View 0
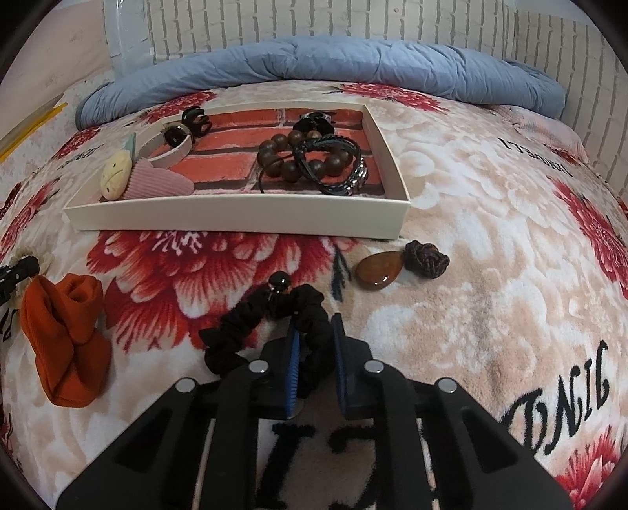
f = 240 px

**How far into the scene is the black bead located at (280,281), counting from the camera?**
129 millimetres

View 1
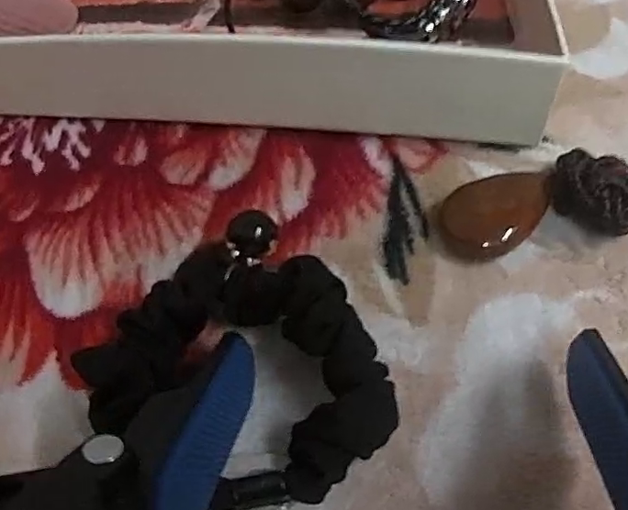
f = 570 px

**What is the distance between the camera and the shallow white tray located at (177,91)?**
159 millimetres

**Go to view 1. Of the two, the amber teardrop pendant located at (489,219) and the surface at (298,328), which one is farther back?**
the amber teardrop pendant located at (489,219)

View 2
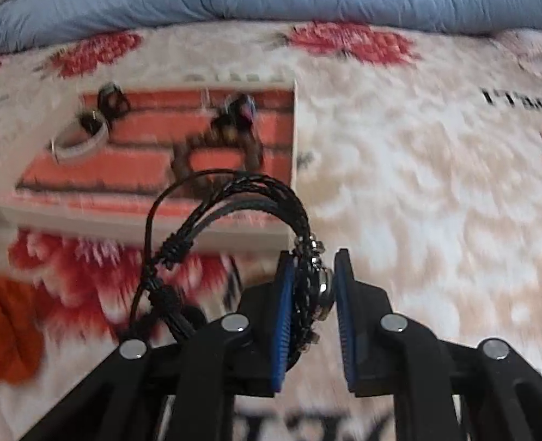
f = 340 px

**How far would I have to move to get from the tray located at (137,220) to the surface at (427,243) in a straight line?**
224 millimetres

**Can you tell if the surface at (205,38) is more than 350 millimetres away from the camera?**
yes

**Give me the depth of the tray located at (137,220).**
240 millimetres

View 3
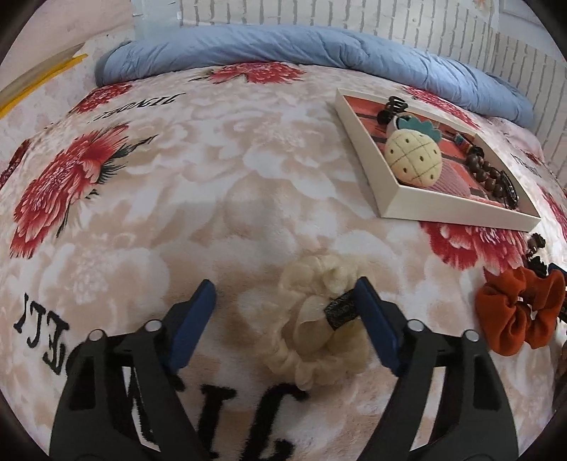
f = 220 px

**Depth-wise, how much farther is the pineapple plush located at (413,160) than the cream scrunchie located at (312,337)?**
71 millimetres

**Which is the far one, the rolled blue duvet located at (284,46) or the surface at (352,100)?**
the rolled blue duvet located at (284,46)

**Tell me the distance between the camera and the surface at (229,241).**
143 millimetres

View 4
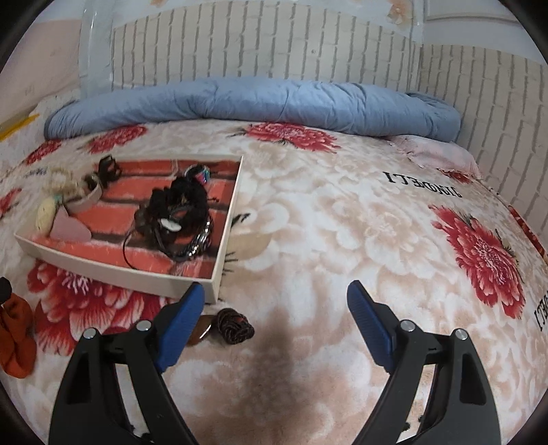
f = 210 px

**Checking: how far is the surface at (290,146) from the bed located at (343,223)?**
269 millimetres

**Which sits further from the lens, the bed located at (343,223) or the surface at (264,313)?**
the bed located at (343,223)

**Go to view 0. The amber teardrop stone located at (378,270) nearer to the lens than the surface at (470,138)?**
yes

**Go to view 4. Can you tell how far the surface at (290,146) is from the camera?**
450 millimetres

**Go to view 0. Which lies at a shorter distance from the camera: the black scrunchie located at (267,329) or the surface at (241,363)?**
the surface at (241,363)

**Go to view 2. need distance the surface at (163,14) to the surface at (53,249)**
664 millimetres

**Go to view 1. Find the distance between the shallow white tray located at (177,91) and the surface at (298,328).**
82 millimetres

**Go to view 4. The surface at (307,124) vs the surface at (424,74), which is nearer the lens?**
the surface at (307,124)

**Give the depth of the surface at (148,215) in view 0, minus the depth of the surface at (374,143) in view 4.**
-464 millimetres

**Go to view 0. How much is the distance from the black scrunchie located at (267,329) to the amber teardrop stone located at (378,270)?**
76 millimetres

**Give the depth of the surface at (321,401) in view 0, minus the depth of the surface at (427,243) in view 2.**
-145 millimetres

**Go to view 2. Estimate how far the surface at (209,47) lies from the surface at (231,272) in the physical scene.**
480 millimetres

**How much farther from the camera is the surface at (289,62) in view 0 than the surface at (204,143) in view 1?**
347 millimetres

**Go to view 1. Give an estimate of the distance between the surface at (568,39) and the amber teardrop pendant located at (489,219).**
99 millimetres

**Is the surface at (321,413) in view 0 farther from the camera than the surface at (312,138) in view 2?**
no

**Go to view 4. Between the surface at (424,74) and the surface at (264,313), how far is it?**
1392 millimetres

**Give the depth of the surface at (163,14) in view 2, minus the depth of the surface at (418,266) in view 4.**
470 millimetres

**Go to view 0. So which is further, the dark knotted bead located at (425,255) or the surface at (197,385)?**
the dark knotted bead located at (425,255)

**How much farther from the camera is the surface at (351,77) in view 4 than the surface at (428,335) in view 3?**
811 millimetres

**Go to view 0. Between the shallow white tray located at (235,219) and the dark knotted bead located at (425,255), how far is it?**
127 millimetres

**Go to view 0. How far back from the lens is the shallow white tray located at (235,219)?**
156 millimetres

